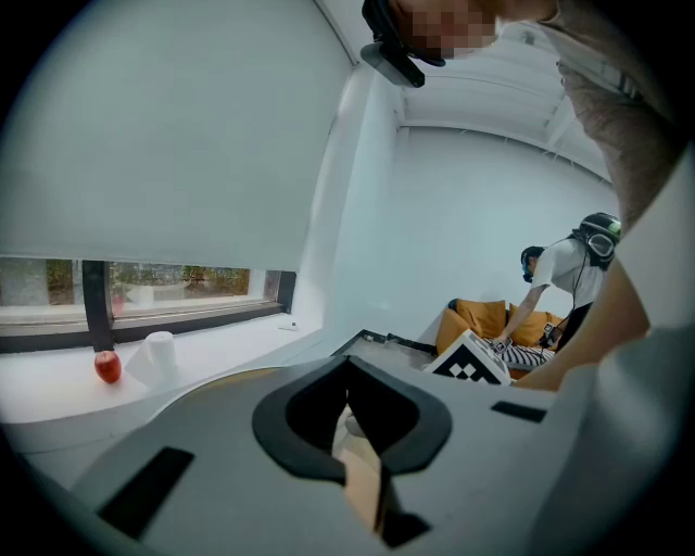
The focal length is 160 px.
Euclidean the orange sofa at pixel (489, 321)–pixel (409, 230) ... 1.23 metres.
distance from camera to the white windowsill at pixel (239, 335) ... 0.61 metres.
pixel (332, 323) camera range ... 1.04 metres.
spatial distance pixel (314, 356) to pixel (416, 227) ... 1.60 metres.
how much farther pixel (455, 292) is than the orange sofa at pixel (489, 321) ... 0.32 metres.
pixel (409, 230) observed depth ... 1.72 metres.
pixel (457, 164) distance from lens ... 1.49 metres.
